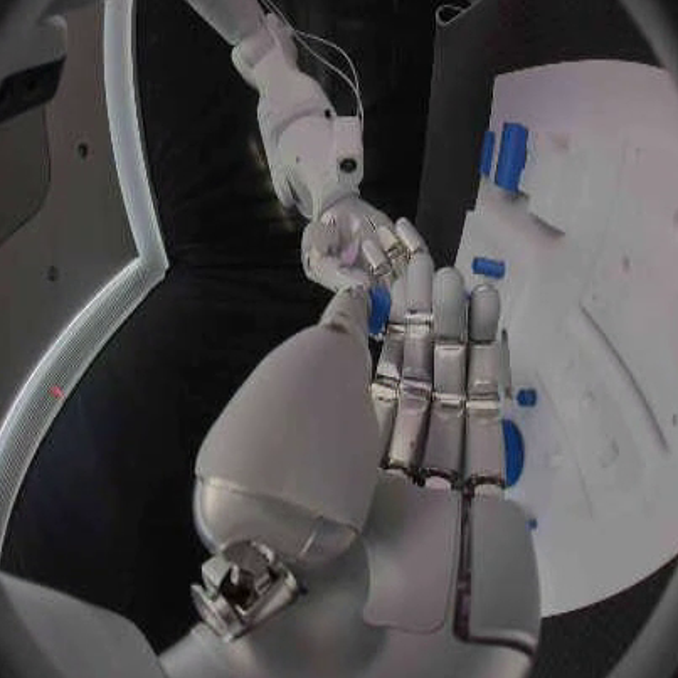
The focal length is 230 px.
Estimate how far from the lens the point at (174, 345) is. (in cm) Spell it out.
ninety-eight centimetres
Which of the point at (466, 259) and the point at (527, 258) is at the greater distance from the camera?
the point at (466, 259)
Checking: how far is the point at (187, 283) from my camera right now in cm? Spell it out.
one hundred thirty-two centimetres
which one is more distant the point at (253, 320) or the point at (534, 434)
the point at (253, 320)
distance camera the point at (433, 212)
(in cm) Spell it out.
forty-seven centimetres
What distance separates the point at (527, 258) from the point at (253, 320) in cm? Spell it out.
one hundred five centimetres
